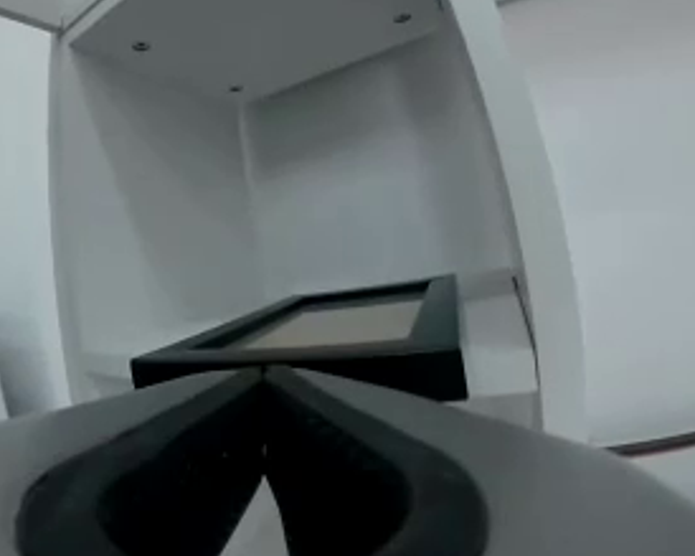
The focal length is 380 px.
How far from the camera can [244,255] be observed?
0.408 metres

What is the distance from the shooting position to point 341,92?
380 millimetres

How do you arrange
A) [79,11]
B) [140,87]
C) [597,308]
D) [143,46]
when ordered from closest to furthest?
1. [79,11]
2. [143,46]
3. [140,87]
4. [597,308]

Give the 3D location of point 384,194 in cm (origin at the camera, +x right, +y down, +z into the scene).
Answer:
(3.9, -8.3, 38.5)

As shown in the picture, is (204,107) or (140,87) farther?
(204,107)

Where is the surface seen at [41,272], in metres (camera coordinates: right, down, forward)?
(-0.679, 0.022, 0.704)

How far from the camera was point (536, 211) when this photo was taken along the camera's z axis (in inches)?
4.83

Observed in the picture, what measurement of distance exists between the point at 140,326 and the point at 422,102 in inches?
12.87

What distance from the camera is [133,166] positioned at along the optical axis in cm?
27.2

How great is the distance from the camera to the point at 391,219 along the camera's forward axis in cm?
38.7

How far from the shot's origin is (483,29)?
0.385 ft

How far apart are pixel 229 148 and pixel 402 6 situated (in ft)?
0.766

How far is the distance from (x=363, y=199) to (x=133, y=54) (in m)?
0.262

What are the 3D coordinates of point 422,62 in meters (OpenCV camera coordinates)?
(0.083, -0.210, 0.346)

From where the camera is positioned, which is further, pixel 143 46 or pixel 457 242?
pixel 457 242

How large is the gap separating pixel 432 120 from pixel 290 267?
219 mm

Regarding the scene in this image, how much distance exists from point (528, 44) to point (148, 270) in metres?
0.403

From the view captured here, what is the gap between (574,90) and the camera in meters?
0.312

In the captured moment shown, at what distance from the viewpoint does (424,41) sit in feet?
1.118

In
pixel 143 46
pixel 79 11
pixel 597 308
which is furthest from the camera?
pixel 597 308

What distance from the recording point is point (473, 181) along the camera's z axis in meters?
0.353

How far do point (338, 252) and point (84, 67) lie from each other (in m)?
0.302

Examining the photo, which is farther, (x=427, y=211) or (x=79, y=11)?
(x=427, y=211)
